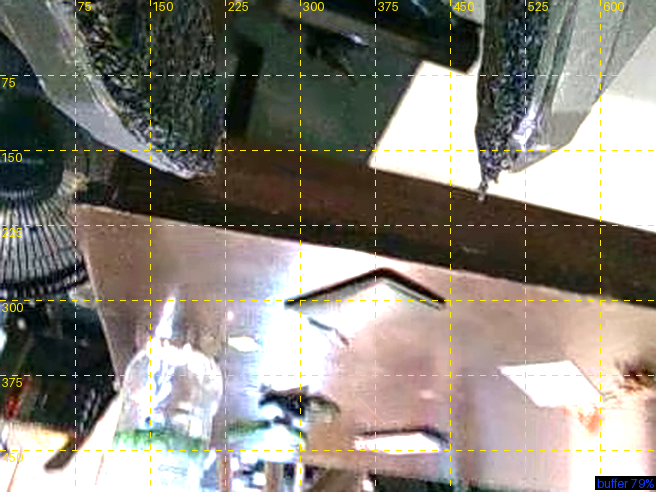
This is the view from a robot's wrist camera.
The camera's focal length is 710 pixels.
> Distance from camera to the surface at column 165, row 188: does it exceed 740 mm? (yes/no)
no
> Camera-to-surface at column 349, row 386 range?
I'd estimate 661 mm.
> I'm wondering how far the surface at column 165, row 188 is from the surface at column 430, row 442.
It's about 524 mm.
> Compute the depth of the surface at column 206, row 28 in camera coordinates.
It's about 106 mm away.
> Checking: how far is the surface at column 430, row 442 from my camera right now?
It's 812 mm away.
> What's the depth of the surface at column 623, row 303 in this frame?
The camera is 440 mm from the surface at column 623, row 303.
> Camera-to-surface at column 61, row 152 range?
The depth is 889 mm.
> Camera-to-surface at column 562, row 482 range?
Around 984 mm.
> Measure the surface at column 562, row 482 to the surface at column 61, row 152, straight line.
That's roughly 792 mm.
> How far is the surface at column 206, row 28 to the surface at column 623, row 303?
They're about 399 mm apart.
